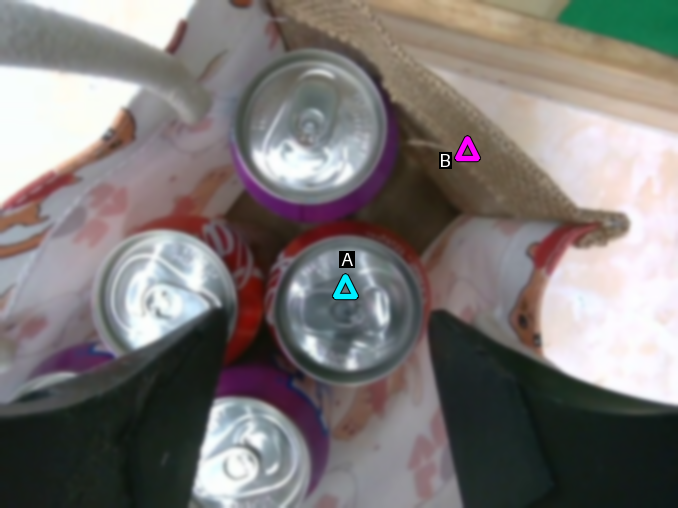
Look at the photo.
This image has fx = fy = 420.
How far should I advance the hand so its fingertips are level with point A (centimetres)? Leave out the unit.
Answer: 0.7
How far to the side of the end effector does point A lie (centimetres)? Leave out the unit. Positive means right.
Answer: 0.6
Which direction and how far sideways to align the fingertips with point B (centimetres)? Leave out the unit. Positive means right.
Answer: 4.2
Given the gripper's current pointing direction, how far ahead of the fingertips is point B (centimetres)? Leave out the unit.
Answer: 2.4
